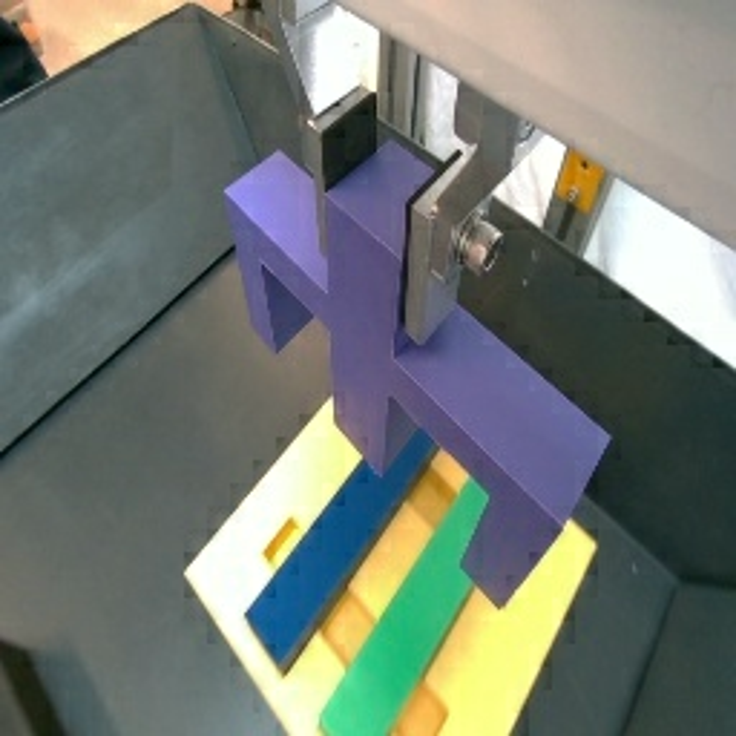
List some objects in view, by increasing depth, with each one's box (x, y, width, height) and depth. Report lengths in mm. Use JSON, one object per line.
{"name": "green bar", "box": [319, 480, 170, 256], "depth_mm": 300}
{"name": "blue bar", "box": [244, 431, 190, 242], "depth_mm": 308}
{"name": "yellow board", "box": [187, 402, 408, 334], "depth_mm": 312}

